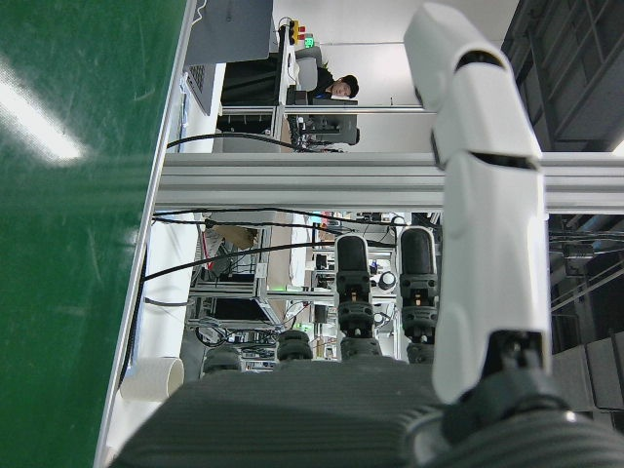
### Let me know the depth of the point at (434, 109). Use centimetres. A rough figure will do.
around 11 cm

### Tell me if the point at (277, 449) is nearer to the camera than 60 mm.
no

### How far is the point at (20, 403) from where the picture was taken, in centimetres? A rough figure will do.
around 21 cm

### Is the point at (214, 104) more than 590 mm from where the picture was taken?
yes

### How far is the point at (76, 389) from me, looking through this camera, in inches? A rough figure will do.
around 10 in

